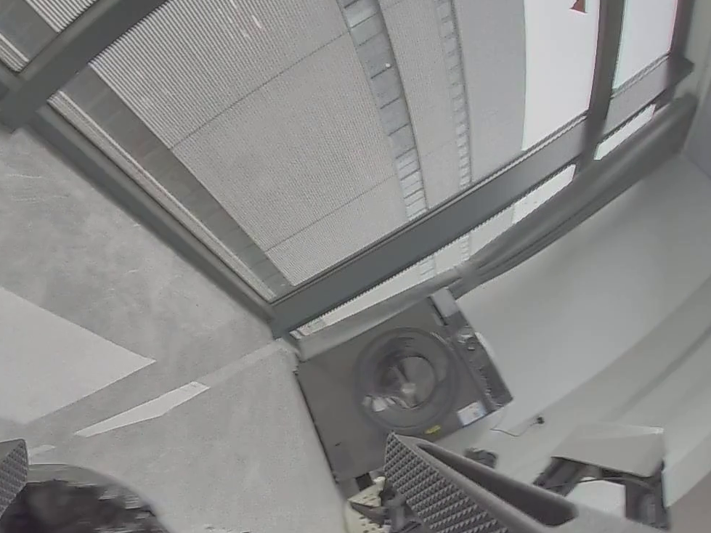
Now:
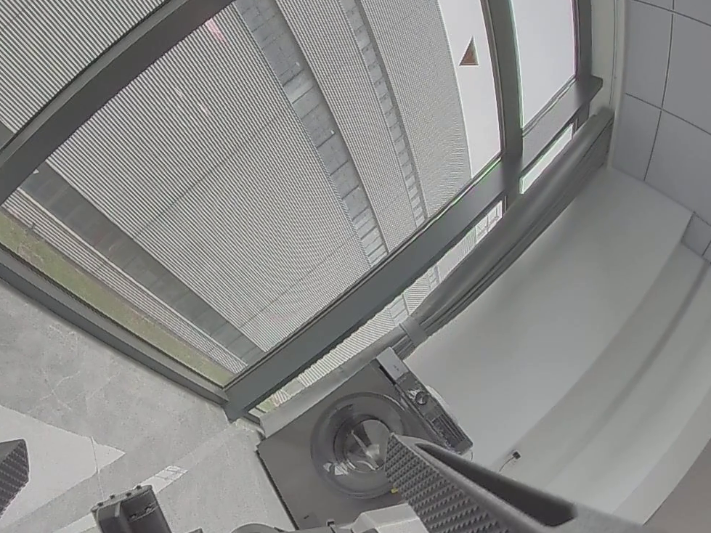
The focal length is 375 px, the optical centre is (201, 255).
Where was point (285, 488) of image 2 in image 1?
[320, 411]
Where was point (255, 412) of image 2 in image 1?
[296, 334]
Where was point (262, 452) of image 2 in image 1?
[300, 374]
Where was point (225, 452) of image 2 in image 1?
[259, 371]
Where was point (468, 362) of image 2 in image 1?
[514, 318]
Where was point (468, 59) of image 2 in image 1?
[579, 6]
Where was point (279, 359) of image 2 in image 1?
[329, 284]
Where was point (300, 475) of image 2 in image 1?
[335, 400]
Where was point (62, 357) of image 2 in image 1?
[127, 249]
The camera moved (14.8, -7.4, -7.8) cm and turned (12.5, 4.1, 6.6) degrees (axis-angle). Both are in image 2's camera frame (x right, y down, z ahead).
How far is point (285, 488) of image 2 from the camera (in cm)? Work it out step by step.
In image 1: (320, 411)
Lens distortion: too large to triangulate
Depth by eye ≈ 153.1 cm
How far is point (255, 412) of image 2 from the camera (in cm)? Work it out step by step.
In image 1: (296, 334)
Lens distortion: too large to triangulate
Depth by eye ≈ 191.1 cm
